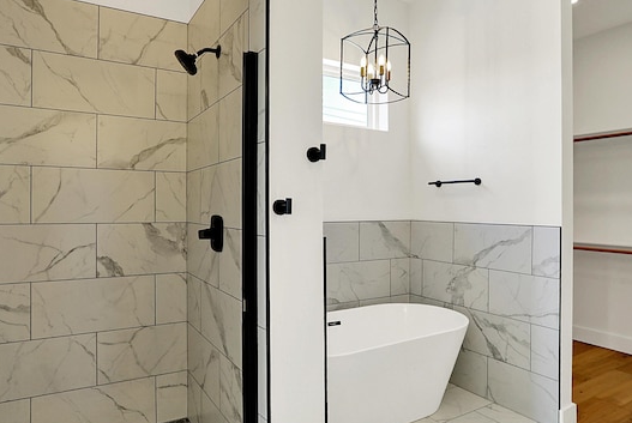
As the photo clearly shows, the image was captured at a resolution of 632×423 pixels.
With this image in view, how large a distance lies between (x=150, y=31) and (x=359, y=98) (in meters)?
1.58

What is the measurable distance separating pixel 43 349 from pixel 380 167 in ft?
7.99

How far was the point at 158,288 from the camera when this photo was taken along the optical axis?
2.45m

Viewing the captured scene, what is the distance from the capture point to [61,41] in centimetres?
219

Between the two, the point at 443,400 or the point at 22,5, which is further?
the point at 443,400

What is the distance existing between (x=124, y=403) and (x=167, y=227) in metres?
0.96

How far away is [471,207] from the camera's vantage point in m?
2.99

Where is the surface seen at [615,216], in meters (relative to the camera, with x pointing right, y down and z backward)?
(2.57, 0.04, -3.69)

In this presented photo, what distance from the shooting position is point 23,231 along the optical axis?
6.99 feet

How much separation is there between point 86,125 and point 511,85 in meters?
2.50

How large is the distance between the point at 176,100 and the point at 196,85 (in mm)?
202

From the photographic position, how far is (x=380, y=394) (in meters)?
2.35

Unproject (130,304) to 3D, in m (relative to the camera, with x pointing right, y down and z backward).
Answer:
(-1.01, 0.51, -2.37)

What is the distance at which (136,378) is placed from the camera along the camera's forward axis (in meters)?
2.39

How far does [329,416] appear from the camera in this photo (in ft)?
7.30

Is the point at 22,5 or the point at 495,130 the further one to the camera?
the point at 495,130

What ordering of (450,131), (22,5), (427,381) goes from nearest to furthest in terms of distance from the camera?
(22,5) < (427,381) < (450,131)

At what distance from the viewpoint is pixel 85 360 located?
7.45 ft

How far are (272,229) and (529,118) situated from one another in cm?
191

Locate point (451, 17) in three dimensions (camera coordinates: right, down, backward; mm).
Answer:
(1003, -1439, -3158)

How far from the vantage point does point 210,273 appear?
212 centimetres

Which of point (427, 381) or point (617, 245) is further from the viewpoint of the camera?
point (617, 245)

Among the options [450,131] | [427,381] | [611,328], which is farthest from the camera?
[611,328]
